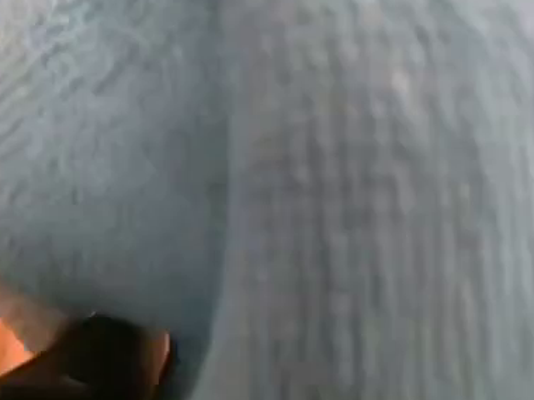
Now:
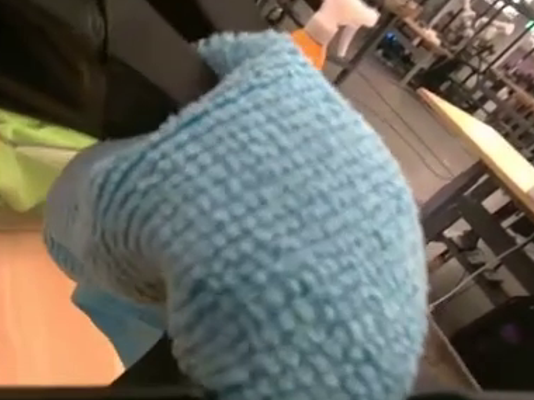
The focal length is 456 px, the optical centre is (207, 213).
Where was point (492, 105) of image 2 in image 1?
out of view
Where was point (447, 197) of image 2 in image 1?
out of view
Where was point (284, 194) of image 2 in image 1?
moved
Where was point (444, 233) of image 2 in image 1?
out of view
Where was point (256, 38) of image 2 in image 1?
moved
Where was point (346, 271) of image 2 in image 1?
moved
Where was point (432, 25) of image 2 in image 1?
out of view
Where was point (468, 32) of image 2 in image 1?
out of view
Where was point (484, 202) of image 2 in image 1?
out of view
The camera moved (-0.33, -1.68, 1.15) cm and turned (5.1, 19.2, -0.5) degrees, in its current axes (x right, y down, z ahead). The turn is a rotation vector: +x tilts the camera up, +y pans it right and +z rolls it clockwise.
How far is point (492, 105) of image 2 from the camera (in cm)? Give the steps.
Same point in image 1: out of view, so can't triangulate
Depth by eye ≈ 441.0 cm
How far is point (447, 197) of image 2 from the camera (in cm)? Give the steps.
Same point in image 1: out of view, so can't triangulate
Depth by eye ≈ 209.6 cm
